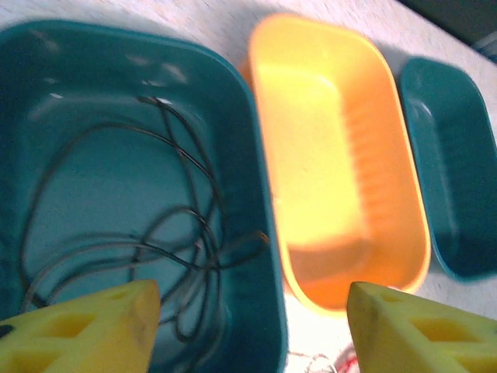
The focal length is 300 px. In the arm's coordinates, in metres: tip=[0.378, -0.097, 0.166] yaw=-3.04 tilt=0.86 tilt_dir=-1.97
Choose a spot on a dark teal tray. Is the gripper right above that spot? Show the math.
Dark teal tray: pixel (71, 77)
Going straight down, the gripper lands at: (155, 278)
Gap right in the picture ≈ -0.071 m
Gap up in the picture ≈ 0.132 m
Picture right, in the arm's axes = (cos(yaw), sin(yaw)) = (cos(-3.04), sin(-3.04)) = (-0.995, -0.101)
Picture up, in the arm's axes = (-sin(yaw), cos(yaw)) = (0.101, -0.995)
Move = gap right × picture right + gap up × picture up = -0.071 × (-0.995, -0.101) + 0.132 × (0.101, -0.995) = (0.084, -0.124) m
New position = tip + move = (0.378, -0.097) + (0.084, -0.124) = (0.462, -0.221) m
Length of the move = √(0.084² + (-0.124)²) = 0.150 m
Lined up (within 0.02 m)? 0.150 ≥ 0.02, so no
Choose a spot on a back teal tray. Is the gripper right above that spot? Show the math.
Back teal tray: pixel (453, 143)
Going straight down, the gripper lands at: (155, 278)
Gap right in the picture ≈ 0.371 m
Gap up in the picture ≈ 0.168 m
Picture right, in the arm's axes = (cos(yaw), sin(yaw)) = (cos(-3.04), sin(-3.04)) = (-0.995, -0.101)
Picture up, in the arm's axes = (-sin(yaw), cos(yaw)) = (0.101, -0.995)
Move = gap right × picture right + gap up × picture up = 0.371 × (-0.995, -0.101) + 0.168 × (0.101, -0.995) = (-0.352, -0.205) m
New position = tip + move = (0.378, -0.097) + (-0.352, -0.205) = (0.026, -0.302) m
Length of the move = √((-0.352)² + (-0.205)²) = 0.407 m
Lined up (within 0.02 m)? 0.407 ≥ 0.02, so no
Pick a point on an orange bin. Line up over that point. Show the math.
Orange bin: pixel (347, 203)
Going straight down, the gripper lands at: (155, 278)
Gap right in the picture ≈ 0.193 m
Gap up in the picture ≈ 0.073 m
Picture right, in the arm's axes = (cos(yaw), sin(yaw)) = (cos(-3.04), sin(-3.04)) = (-0.995, -0.101)
Picture up, in the arm's axes = (-sin(yaw), cos(yaw)) = (0.101, -0.995)
Move = gap right × picture right + gap up × picture up = 0.193 × (-0.995, -0.101) + 0.073 × (0.101, -0.995) = (-0.185, -0.092) m
New position = tip + move = (0.378, -0.097) + (-0.185, -0.092) = (0.193, -0.189) m
Length of the move = √((-0.185)² + (-0.092)²) = 0.207 m
Already lined up (within 0.02 m)? 0.207 ≥ 0.02, so no
